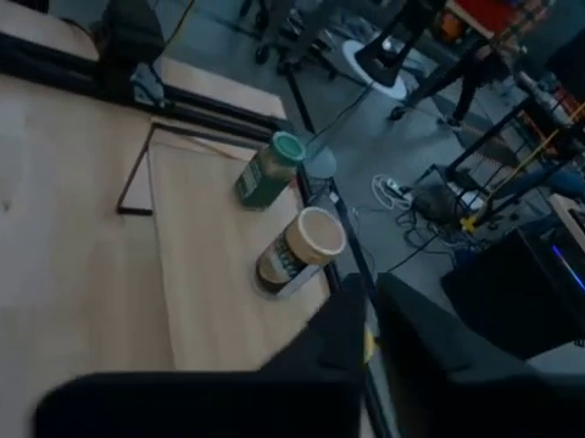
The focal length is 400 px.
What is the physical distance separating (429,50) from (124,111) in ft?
9.079

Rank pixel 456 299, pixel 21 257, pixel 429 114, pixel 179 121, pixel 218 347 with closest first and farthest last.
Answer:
1. pixel 218 347
2. pixel 21 257
3. pixel 179 121
4. pixel 456 299
5. pixel 429 114

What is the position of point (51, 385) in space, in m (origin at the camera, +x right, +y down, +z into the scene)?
(-0.254, 0.177, 0.446)

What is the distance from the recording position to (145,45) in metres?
0.648

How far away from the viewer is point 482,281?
7.094 feet

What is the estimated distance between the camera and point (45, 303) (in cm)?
49.0

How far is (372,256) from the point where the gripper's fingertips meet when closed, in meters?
2.182

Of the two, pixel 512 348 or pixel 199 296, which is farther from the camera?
pixel 512 348

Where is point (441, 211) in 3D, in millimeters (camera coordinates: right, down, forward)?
(1094, -58, 2810)

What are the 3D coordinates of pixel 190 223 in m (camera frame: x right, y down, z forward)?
(-0.116, 0.005, 0.473)

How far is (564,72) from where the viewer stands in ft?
8.775

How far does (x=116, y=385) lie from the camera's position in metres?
0.037

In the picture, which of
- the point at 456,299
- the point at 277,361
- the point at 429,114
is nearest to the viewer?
the point at 277,361

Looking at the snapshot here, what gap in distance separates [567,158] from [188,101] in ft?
8.153

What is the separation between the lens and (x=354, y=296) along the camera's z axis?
0.086m

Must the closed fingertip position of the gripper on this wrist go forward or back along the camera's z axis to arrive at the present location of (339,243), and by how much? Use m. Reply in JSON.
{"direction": "forward", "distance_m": 0.308}

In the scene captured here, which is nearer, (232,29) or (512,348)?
(512,348)

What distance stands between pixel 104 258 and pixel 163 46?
1.155ft

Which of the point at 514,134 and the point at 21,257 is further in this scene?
the point at 514,134

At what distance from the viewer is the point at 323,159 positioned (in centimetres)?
247.7

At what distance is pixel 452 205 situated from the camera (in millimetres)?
2872

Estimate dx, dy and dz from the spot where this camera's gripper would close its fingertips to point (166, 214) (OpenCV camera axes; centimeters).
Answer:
(-16.2, -2.4, 35.5)

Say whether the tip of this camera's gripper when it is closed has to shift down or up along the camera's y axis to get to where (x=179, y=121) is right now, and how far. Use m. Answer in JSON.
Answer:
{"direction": "up", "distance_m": 0.207}

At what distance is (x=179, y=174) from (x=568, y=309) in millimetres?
1975

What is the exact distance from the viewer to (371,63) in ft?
6.366

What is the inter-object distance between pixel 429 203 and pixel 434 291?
74.6 cm

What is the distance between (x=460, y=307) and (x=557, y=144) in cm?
122.0
